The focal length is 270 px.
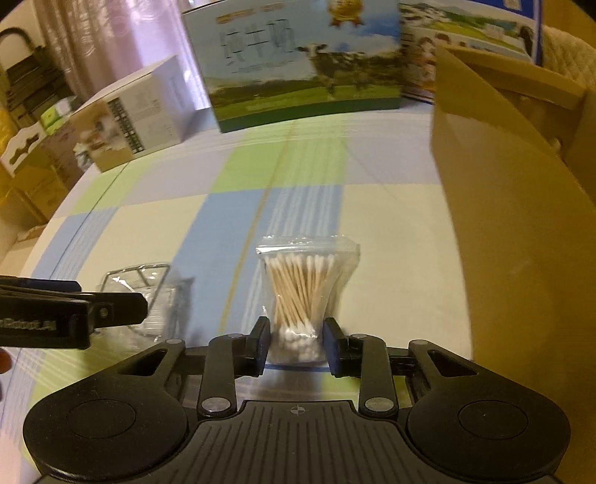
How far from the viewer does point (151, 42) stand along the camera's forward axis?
3.036ft

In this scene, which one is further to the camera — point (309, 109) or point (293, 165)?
point (309, 109)

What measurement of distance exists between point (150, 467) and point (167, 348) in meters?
0.05

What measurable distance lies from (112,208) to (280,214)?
253 millimetres

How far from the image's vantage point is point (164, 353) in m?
0.08

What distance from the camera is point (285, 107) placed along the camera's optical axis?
0.35 m

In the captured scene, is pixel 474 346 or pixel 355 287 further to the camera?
pixel 355 287

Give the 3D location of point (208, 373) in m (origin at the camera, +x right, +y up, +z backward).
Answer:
(-0.025, -0.032, -0.071)

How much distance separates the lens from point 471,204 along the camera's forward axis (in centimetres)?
16.2

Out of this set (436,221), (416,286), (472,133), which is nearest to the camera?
(472,133)

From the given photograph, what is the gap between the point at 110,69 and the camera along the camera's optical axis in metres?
1.01

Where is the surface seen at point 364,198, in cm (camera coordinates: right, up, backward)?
(6.1, 5.4, -24.7)

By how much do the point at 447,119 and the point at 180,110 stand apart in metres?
0.40

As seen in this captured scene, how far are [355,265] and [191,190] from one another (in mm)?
212

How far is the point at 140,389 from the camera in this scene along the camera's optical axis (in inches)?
2.23

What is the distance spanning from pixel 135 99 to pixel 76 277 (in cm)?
26.7

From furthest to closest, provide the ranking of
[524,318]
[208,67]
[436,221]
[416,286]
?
[208,67] → [436,221] → [416,286] → [524,318]

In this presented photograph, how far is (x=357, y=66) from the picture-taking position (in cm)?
30.1

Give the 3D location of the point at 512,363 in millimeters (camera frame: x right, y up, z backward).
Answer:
(98, -48, -92)

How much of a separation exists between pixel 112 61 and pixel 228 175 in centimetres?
149.3

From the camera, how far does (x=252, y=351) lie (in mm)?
99

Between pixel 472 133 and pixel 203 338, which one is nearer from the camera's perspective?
pixel 472 133

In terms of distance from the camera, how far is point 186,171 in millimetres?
334
